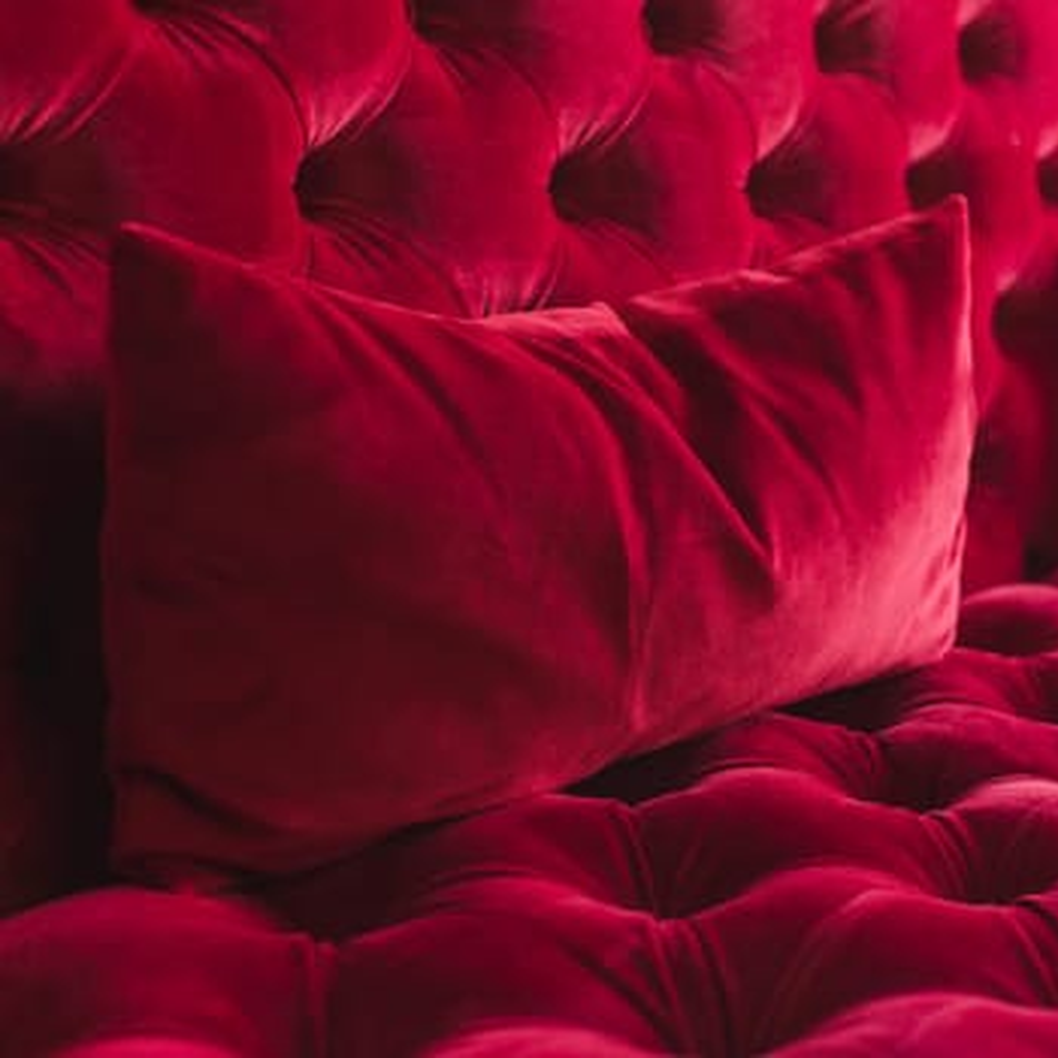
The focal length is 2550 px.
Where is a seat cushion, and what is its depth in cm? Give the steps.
Position in the image: (503, 533)
Opposite edges: (110, 630), (968, 412)
Apparent size = √((968 - 110)² + (630 - 412)²) = 885 px
Real size ≈ 43.0 cm
Depth = focal length · real size / apparent size = 2550 · 43.0 / 885 = 123.9 cm
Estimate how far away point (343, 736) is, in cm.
119.1
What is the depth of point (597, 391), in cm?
132.5
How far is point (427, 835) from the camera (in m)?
1.239
